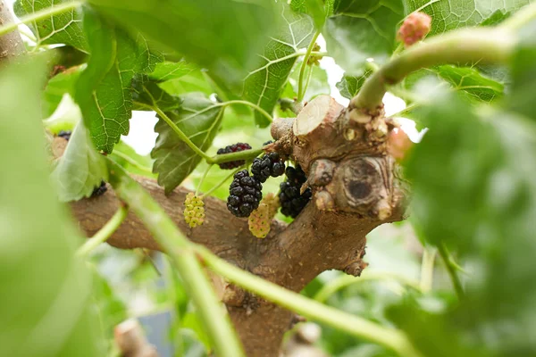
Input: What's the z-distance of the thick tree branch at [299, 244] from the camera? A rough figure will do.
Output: 0.37m
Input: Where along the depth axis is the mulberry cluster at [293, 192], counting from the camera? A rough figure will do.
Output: 0.37m
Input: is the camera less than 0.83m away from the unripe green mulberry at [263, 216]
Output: yes
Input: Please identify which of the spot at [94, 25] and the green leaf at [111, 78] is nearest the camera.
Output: the spot at [94, 25]
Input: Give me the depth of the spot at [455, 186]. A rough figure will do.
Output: 0.22m
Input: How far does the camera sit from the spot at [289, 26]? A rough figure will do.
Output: 0.36m
